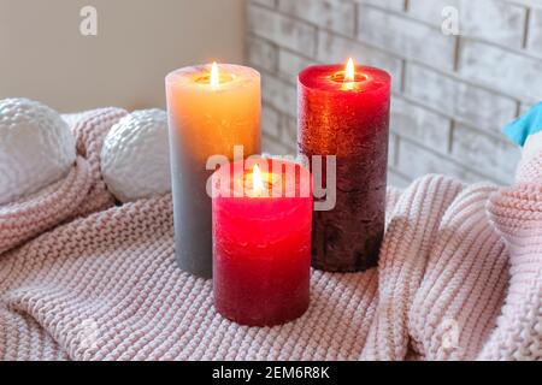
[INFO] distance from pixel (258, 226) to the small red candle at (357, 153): 10 centimetres
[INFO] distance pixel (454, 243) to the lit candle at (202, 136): 20 centimetres
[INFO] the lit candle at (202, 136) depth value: 92 centimetres
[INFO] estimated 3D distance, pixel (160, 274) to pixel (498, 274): 25 centimetres
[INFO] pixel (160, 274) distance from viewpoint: 95 centimetres
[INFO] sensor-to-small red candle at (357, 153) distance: 92 centimetres
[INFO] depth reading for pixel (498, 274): 91 centimetres
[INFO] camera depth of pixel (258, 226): 87 centimetres
